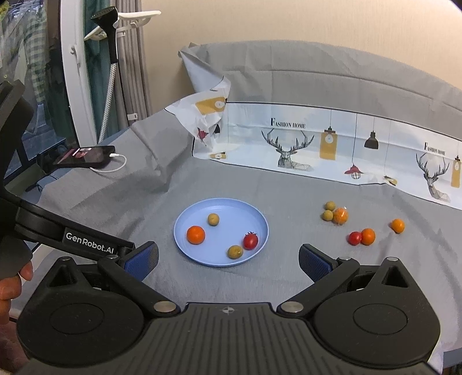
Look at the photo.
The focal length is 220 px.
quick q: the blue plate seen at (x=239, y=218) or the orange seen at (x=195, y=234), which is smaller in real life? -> orange
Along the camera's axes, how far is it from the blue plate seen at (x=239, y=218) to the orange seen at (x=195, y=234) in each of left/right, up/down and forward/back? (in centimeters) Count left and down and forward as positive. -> [9.2, 2.7, -6.6]
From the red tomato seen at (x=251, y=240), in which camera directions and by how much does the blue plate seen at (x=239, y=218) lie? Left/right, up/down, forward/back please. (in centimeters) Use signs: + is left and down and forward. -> [1.8, -3.4, 7.7]
